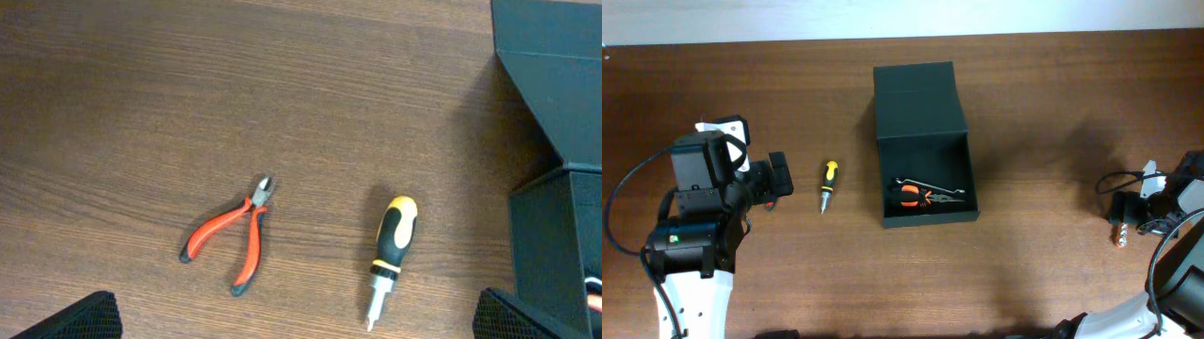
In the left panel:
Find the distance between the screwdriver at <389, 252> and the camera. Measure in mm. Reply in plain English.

Depth: 323 mm.

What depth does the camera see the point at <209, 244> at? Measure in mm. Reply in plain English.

It's about 347 mm away.

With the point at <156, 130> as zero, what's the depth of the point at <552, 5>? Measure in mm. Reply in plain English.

62 mm farther.

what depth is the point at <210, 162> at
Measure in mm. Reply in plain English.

I'd estimate 374 mm.

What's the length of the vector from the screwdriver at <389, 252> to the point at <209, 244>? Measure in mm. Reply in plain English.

Just about 162 mm.

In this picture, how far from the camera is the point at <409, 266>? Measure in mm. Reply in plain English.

That's 345 mm.

